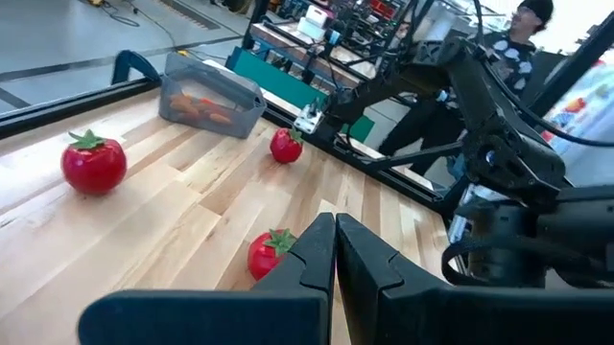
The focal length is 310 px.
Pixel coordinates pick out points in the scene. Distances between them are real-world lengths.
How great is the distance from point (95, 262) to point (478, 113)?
432 millimetres

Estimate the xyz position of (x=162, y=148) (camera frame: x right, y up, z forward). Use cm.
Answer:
(-23.9, 4.4, 50.5)

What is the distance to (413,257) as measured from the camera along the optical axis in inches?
23.12

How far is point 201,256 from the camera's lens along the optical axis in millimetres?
378

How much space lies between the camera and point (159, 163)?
0.473 meters

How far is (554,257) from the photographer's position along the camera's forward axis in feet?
0.745

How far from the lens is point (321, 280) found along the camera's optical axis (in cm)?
6.1

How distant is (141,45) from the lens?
2.882 meters

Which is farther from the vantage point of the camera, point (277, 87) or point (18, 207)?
point (277, 87)

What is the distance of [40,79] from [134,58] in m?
1.834

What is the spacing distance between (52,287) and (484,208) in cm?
40.4

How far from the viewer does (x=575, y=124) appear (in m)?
2.709

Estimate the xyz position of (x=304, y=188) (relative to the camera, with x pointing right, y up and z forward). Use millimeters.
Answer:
(-8, -26, 605)

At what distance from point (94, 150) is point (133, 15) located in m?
3.847

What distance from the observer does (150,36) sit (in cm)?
312.9

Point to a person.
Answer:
(514,43)

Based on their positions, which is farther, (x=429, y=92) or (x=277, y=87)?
(x=277, y=87)

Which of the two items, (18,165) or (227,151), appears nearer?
(18,165)
